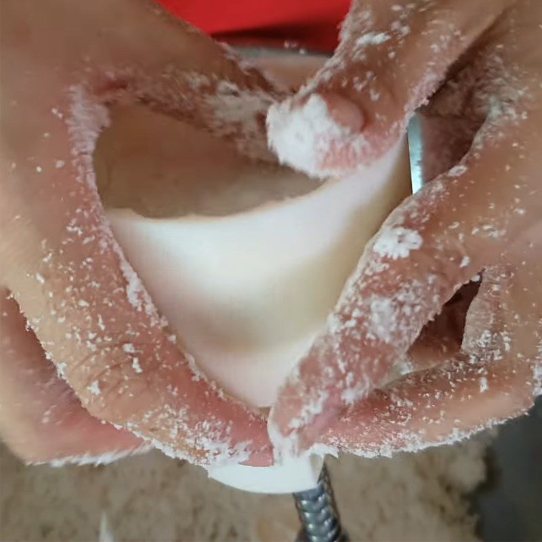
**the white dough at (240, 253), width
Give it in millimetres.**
68

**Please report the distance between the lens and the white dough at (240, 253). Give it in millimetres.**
305

